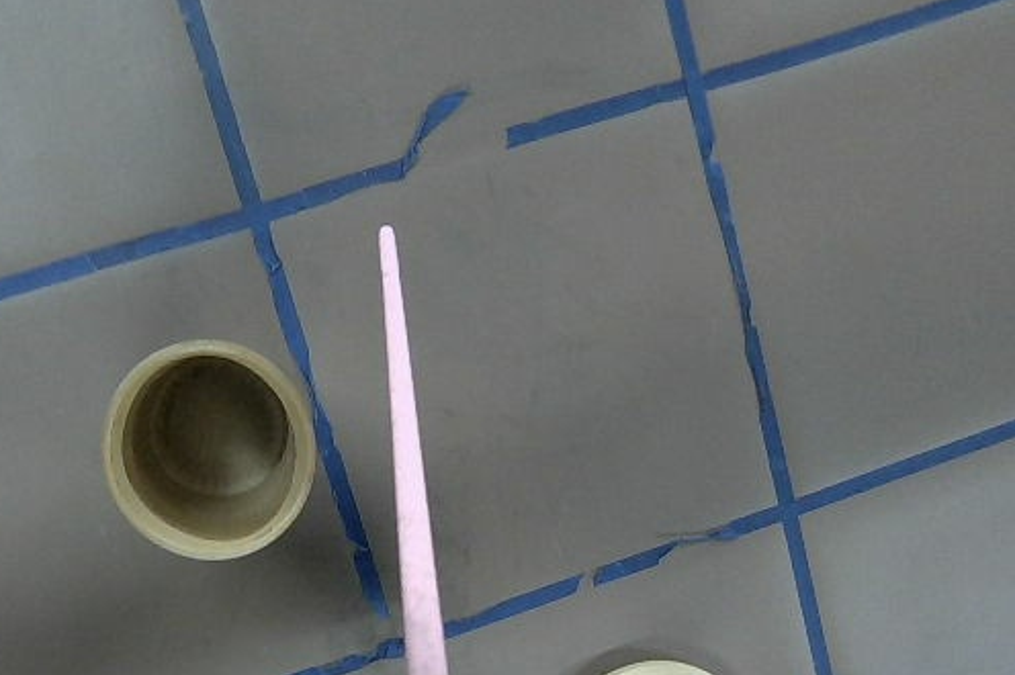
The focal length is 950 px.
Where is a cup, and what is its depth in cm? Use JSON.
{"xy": [209, 451], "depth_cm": 48.5}
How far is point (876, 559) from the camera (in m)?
0.548
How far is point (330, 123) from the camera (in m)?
0.472
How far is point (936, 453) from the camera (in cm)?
54.3
